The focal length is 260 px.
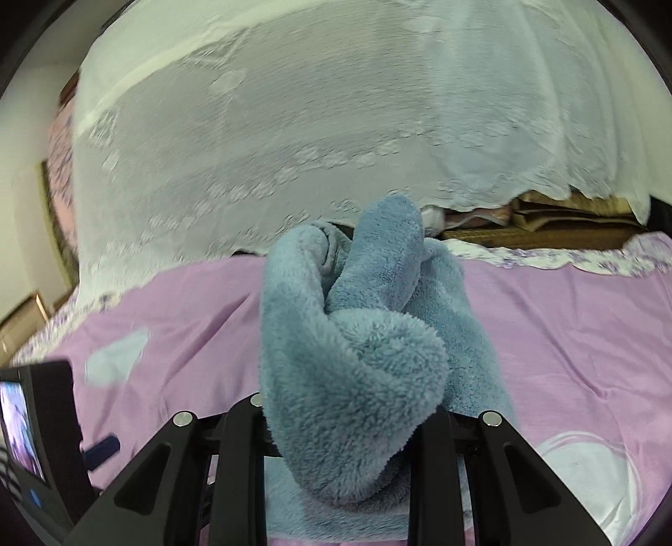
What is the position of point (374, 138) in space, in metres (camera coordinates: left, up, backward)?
(-0.070, 0.290, -0.447)

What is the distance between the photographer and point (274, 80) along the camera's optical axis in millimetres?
406

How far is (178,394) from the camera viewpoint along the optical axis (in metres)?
0.223

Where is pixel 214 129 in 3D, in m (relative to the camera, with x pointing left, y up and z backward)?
(0.279, 0.356, -0.459)

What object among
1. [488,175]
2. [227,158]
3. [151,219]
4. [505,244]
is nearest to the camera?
[488,175]

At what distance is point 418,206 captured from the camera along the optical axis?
48.8cm

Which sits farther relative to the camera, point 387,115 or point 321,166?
point 321,166

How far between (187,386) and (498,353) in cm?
33.3

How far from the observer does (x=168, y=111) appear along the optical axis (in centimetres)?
42.7

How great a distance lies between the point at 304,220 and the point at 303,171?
109mm

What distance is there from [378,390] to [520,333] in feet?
0.857

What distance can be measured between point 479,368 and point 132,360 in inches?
16.20

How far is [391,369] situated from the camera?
0.064 m

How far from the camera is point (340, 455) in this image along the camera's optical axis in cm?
6.1

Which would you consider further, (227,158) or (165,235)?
(165,235)

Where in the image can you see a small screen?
(25, 424)

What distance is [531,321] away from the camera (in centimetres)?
24.2
